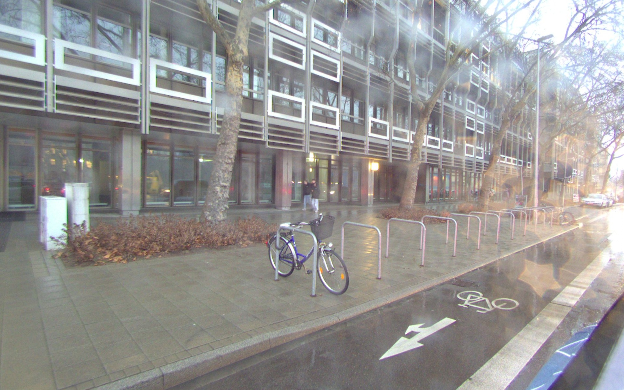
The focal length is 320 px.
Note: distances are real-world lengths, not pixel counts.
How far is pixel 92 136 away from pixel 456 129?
2948 centimetres

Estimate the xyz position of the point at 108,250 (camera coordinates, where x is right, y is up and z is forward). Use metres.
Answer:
(-3.89, -1.11, 6.29)

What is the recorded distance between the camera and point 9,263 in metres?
5.33

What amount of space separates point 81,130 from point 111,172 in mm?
1974

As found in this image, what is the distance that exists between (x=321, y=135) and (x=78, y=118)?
33.9 ft

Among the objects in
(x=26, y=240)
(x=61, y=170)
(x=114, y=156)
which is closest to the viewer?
(x=26, y=240)

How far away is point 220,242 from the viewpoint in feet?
24.5

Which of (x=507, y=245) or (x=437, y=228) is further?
(x=437, y=228)

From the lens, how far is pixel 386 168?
28382 millimetres

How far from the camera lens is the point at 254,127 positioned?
1513 centimetres

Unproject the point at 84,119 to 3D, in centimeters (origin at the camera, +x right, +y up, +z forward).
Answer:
(-735, 228, 1061)

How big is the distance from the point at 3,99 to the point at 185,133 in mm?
5276

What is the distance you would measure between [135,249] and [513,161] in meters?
44.2

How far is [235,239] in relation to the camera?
7531mm

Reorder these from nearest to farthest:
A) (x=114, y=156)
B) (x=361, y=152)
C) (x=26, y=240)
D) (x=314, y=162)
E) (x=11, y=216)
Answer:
(x=26, y=240) → (x=11, y=216) → (x=114, y=156) → (x=361, y=152) → (x=314, y=162)

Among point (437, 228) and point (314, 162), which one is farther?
point (314, 162)

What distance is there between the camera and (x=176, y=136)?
45.3 ft

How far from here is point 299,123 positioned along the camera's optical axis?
1563cm

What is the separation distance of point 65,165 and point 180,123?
4920 mm

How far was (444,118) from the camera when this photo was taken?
1028 inches

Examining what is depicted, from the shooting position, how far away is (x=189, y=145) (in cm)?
1629

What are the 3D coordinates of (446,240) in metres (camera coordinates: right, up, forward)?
(4.04, -1.38, 9.38)

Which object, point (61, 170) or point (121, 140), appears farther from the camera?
point (61, 170)
